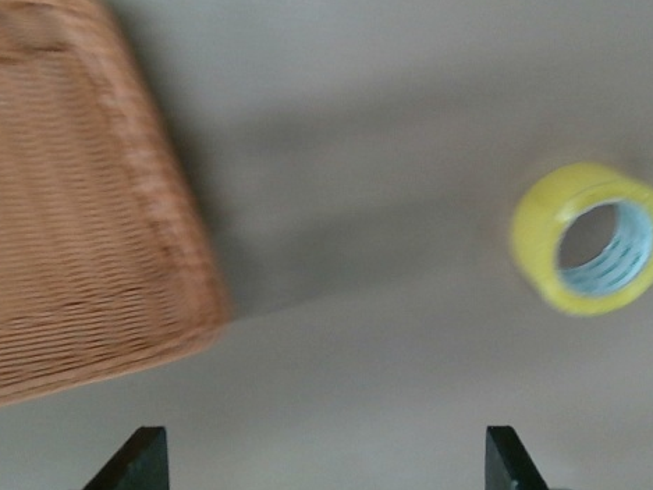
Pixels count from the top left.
1. Required end-effector translation to the tape seen at x=593, y=240? I need it in centimeters.
20.0 centimeters right, 3.3 centimeters up and 28.3 centimeters forward
